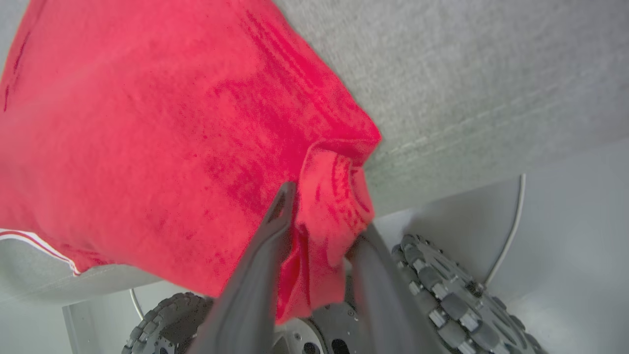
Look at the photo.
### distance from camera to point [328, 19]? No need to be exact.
Point [328, 19] has a depth from the camera of 11 cm.

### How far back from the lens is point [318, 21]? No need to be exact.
Looking through the camera, point [318, 21] is about 11 cm away.

